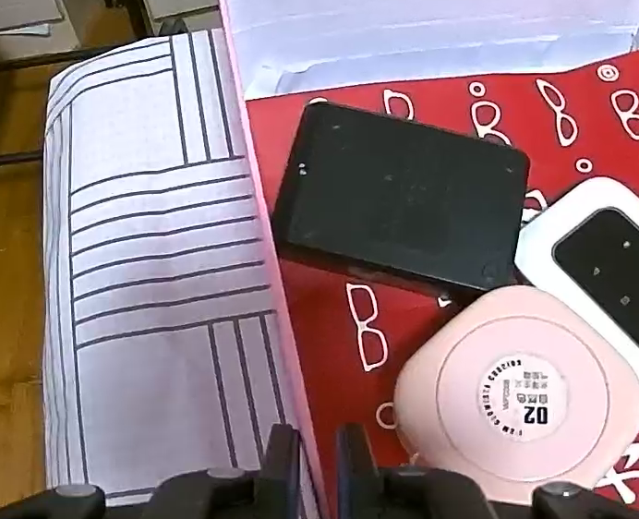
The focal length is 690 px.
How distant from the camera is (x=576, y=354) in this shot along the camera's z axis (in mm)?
211

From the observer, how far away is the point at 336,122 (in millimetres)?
261

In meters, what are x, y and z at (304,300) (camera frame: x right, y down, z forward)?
(-0.005, 0.015, 0.247)

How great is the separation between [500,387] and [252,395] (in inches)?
3.52

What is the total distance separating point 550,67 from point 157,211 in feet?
0.625

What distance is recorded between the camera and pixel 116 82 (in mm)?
327

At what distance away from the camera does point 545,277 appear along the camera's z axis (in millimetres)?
240

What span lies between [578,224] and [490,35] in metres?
0.096

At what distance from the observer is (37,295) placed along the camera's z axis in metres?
1.003

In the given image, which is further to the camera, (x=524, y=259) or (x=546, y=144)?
(x=546, y=144)

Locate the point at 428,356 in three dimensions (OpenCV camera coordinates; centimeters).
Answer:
(3.5, 3.1, 21.8)

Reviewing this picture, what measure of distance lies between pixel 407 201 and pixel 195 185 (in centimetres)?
9.6

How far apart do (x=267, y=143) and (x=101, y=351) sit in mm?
105

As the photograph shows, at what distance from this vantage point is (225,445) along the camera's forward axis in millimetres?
237

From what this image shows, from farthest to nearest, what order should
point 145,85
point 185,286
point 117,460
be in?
1. point 145,85
2. point 185,286
3. point 117,460

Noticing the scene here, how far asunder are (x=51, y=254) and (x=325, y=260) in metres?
0.134

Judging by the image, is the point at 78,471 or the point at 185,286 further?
the point at 185,286

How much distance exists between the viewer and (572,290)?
0.778 ft

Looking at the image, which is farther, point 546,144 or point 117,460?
point 546,144

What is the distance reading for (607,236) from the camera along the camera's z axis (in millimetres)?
244

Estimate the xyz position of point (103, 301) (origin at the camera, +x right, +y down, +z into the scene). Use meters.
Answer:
(-0.087, 0.017, 0.269)

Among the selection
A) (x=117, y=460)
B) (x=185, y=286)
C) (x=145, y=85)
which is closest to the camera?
(x=117, y=460)

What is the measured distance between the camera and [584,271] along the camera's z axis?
0.239 metres
